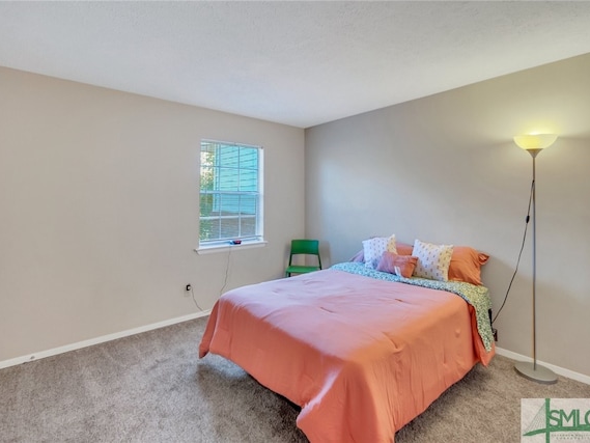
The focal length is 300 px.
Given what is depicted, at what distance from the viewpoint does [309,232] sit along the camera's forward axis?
4.55 meters

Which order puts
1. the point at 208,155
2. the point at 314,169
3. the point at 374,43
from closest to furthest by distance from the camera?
the point at 374,43 < the point at 208,155 < the point at 314,169

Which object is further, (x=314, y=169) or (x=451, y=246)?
(x=314, y=169)

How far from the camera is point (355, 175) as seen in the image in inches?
152

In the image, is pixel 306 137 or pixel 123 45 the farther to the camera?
pixel 306 137

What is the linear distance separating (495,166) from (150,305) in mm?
3660

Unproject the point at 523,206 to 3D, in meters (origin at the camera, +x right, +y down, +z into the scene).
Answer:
(1.94, -0.12, 2.54)

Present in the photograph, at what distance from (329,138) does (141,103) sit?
2.34m

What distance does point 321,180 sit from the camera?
432 cm

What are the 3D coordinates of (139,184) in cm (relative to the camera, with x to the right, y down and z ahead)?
(-160, -38, 308)

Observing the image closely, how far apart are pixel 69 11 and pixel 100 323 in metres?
2.55

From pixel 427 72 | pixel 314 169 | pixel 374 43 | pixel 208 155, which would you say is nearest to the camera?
pixel 374 43

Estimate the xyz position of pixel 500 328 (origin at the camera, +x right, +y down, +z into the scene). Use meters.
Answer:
(1.86, 0.97, 2.71)

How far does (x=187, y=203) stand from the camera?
3426mm

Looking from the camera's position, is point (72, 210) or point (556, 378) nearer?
point (556, 378)

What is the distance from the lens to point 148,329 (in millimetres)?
3175

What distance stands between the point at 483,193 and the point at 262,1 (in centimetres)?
242

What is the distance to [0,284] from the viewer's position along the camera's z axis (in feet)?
7.97

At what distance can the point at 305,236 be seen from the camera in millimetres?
4613

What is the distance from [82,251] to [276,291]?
1.87 meters

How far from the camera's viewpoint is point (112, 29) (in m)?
1.90

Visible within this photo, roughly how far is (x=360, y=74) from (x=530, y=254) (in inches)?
82.8

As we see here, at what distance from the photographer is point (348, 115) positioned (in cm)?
385
